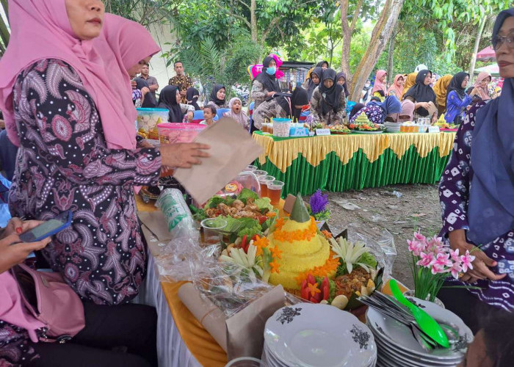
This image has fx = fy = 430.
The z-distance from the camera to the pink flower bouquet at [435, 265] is 0.88 m.
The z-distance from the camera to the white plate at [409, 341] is 0.78 m.
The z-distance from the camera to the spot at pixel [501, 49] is 1.18 m.
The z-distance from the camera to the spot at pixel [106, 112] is 1.09 m.
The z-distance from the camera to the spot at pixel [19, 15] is 1.08 m.
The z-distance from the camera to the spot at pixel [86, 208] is 1.15 m.
